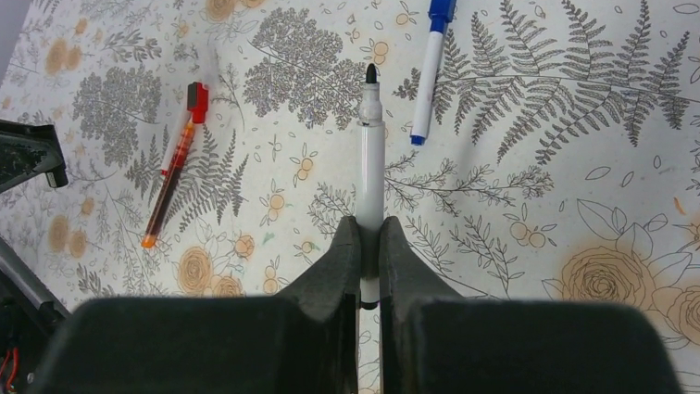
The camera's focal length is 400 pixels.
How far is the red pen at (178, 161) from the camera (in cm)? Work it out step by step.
Physical span ≈ 14.8 cm
Edges: (153, 245), (202, 84)
Apparent span = √((202 − 153)² + (245 − 84)²) = 168 px
Depth = focal length × physical span ÷ apparent span = 400 × 14.8 ÷ 168 = 35.2 cm
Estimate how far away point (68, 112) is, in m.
0.449
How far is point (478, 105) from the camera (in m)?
0.238
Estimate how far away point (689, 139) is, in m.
0.190
